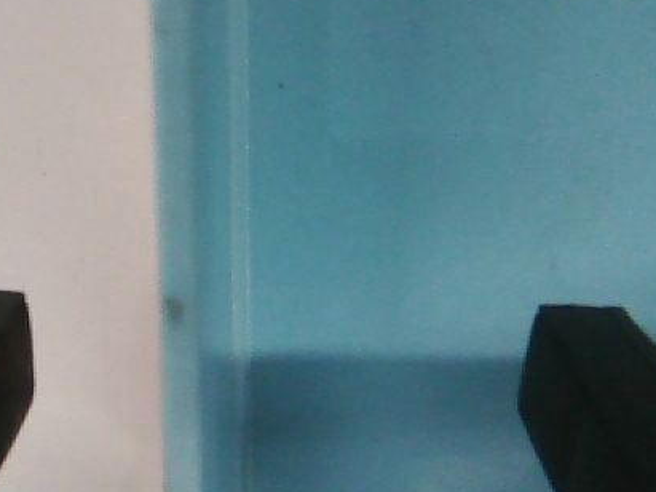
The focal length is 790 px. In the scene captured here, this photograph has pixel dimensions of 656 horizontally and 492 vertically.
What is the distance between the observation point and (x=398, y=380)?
205 mm

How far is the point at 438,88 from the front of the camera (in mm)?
188

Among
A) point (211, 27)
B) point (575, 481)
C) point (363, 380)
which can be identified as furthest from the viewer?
point (363, 380)

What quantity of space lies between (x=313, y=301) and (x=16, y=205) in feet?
0.254

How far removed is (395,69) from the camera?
7.33 inches

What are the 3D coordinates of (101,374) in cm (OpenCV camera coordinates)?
(-5.9, 3.3, 20.5)

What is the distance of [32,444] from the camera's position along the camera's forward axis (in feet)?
0.684

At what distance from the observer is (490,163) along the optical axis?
0.633 feet

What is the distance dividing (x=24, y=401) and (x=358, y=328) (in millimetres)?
102

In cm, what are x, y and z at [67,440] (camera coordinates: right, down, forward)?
(-6.8, 5.1, 20.9)

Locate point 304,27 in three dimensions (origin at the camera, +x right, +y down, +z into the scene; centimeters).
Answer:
(-0.5, -5.1, 18.1)

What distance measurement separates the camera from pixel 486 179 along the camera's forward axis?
7.63 inches

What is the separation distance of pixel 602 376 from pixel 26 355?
0.077 meters

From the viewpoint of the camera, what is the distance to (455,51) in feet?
0.612

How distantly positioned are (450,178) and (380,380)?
54 millimetres

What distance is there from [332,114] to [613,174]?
6.9cm

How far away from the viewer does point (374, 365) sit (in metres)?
0.204

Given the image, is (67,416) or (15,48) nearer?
(15,48)

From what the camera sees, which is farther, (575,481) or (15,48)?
(15,48)

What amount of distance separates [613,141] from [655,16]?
30 millimetres

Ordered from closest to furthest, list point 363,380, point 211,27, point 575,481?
point 575,481 → point 211,27 → point 363,380

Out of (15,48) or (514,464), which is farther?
(514,464)

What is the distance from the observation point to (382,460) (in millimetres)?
212
